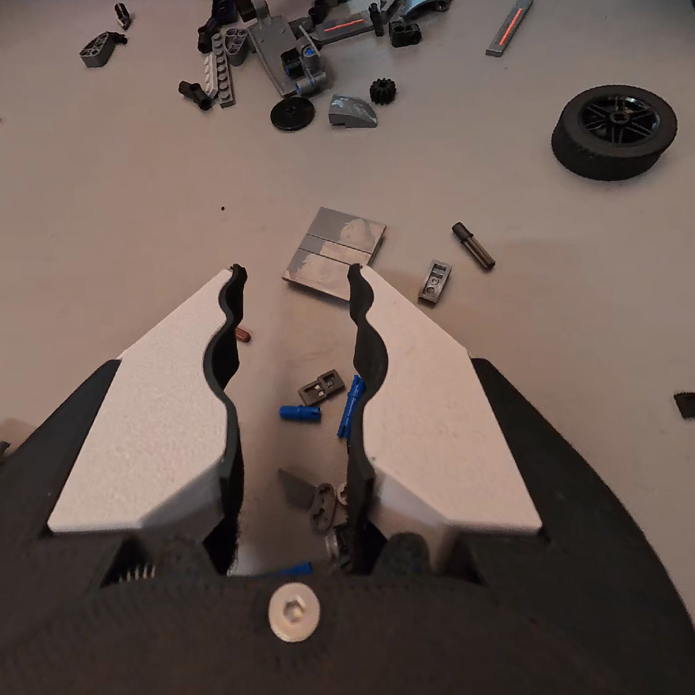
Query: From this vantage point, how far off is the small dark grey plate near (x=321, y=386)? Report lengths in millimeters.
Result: 168
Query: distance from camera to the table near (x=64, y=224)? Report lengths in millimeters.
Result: 208
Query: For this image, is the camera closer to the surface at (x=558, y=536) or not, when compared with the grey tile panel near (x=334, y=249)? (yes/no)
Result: Yes
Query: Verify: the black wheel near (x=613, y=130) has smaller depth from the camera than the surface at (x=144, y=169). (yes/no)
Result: Yes
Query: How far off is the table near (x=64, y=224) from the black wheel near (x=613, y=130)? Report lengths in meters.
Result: 0.26
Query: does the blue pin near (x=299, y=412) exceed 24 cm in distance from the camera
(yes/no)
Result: No
